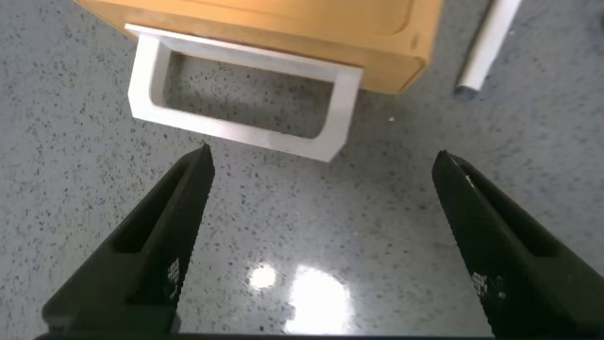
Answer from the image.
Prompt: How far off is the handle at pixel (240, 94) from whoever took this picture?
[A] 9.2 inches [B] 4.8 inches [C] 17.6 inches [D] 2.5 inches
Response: [A]

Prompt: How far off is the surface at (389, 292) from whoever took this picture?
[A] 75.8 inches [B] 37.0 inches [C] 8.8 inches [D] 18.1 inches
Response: [C]

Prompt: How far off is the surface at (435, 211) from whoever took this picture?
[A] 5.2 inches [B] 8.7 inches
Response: [B]

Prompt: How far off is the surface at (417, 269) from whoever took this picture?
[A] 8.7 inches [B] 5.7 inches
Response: [A]

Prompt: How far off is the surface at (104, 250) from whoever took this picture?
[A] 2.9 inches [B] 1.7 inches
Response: [A]

